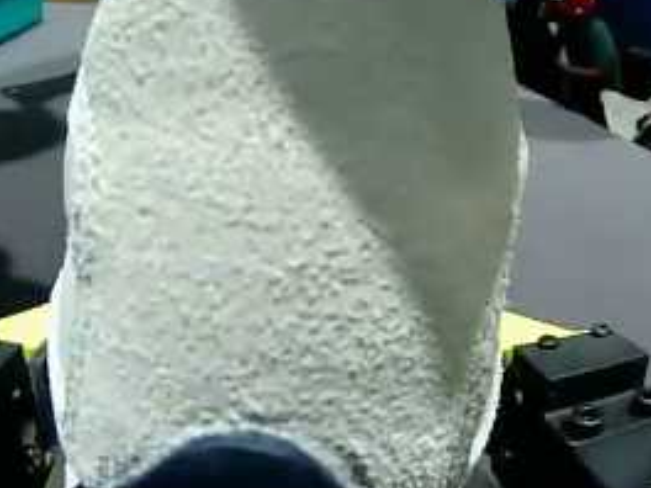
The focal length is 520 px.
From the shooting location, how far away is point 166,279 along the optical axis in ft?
0.172

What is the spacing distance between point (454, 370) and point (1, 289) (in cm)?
16.2

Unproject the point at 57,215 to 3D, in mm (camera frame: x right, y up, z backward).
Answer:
(-116, 8, -208)

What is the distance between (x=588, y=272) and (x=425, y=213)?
199mm

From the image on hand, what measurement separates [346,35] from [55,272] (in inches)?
6.44

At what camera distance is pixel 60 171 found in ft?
0.800

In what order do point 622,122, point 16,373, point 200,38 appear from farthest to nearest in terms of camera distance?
point 622,122 → point 16,373 → point 200,38

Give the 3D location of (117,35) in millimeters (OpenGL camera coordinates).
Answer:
(-23, 23, -52)

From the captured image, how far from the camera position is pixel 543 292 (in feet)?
0.668

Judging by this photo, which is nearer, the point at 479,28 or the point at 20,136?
the point at 479,28

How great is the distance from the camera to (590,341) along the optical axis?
0.080 m

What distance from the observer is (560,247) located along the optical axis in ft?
0.778

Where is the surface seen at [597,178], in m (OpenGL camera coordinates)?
(0.189, 0.036, -0.327)

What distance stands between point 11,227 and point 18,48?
404mm

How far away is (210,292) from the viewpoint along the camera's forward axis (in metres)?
0.052

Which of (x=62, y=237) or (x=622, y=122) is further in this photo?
(x=622, y=122)

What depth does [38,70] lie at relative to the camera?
0.402 metres

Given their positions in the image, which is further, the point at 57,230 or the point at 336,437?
the point at 57,230

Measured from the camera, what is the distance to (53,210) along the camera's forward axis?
211mm

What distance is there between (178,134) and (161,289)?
1.6 centimetres

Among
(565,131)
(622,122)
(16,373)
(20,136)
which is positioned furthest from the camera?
(622,122)

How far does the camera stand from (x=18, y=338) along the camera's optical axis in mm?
81
